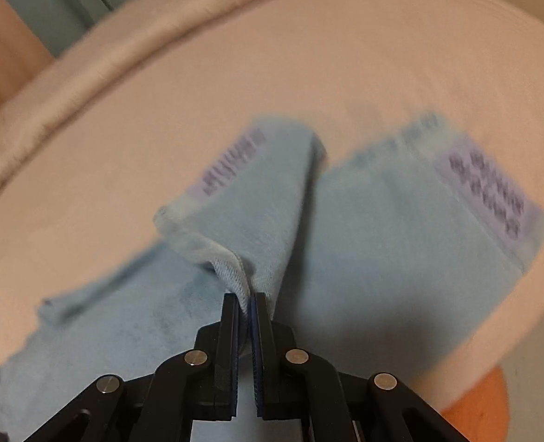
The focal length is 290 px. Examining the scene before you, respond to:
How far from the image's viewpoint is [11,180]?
0.534 metres

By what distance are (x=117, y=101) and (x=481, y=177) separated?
544mm

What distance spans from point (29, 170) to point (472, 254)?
0.784 metres

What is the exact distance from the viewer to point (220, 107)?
0.298m

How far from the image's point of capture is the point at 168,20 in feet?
1.523

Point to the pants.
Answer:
[384,244]

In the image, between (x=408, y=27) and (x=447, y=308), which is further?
(x=408, y=27)

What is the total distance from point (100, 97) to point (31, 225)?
0.321 m

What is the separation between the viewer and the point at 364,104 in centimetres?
22.8

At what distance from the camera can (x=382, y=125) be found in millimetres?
210

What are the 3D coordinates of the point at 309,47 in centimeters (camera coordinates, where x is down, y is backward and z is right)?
(-21.6, -30.8, 5.1)

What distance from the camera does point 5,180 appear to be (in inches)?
20.78

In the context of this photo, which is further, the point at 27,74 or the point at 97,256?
the point at 27,74

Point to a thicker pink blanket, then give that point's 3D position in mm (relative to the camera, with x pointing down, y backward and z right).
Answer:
[106, 62], at (-349, -473, -349)

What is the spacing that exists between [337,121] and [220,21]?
446 millimetres

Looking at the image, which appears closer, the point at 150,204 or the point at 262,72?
the point at 150,204

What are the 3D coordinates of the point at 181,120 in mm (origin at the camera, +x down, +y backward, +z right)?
(-119, -312, -105)

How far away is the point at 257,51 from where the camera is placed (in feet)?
1.125

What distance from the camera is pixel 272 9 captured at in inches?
16.71
